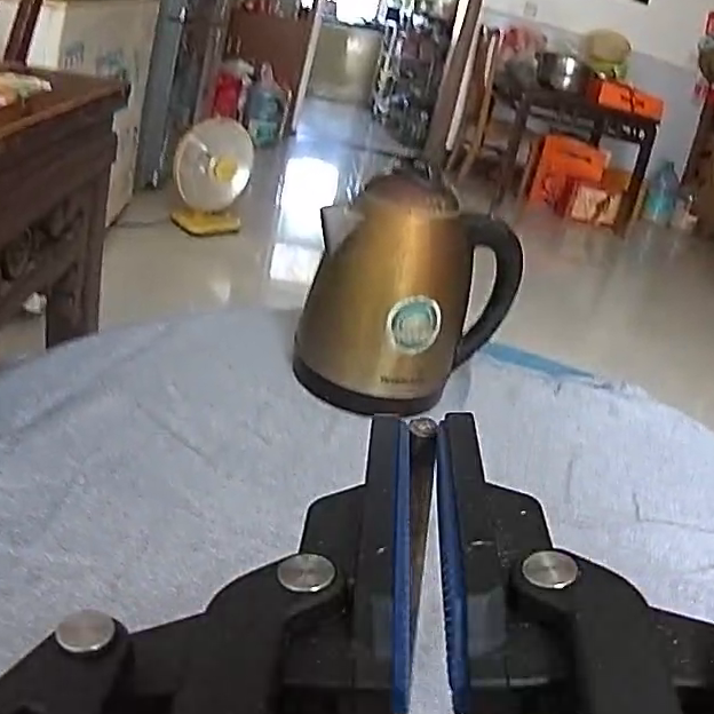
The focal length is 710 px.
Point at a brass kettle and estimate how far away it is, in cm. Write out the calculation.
Pixel: (382, 338)
Opposite edges: (317, 396), (458, 203)
Size in the image = sqrt((458 - 317)^2 + (396 - 203)^2) = 239 px
Real size ≈ 22.5 cm
Distance = focal length * real size / size in the image = 710 * 22.5 / 239 = 66.8 cm
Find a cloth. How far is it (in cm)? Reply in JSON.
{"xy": [134, 467], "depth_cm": 49.1}
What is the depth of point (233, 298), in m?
2.16
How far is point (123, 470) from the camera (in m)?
0.48
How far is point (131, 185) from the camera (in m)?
2.63
